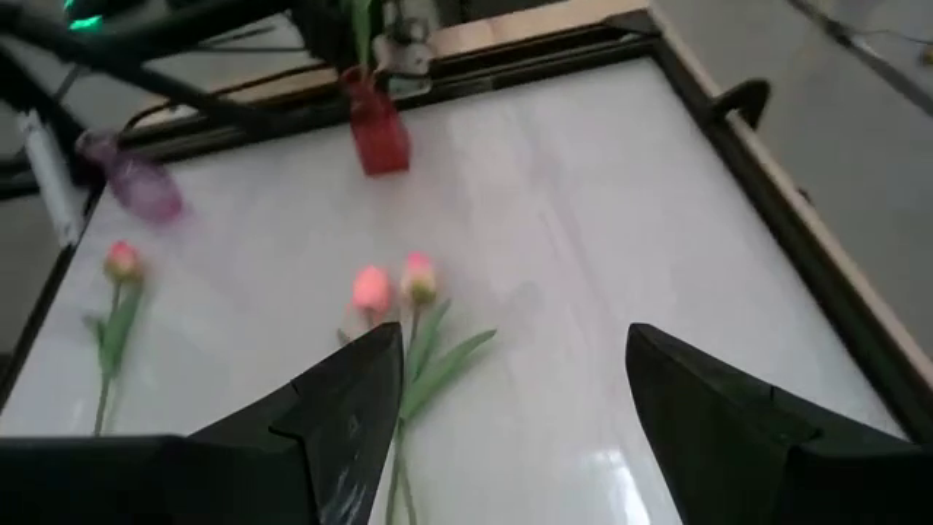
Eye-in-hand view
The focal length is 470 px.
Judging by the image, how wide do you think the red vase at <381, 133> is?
Around 50 mm
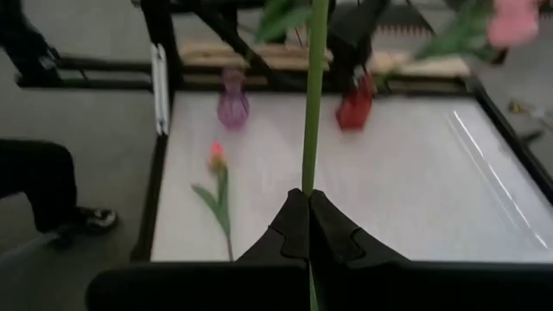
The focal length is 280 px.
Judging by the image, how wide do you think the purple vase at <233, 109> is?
Around 48 mm
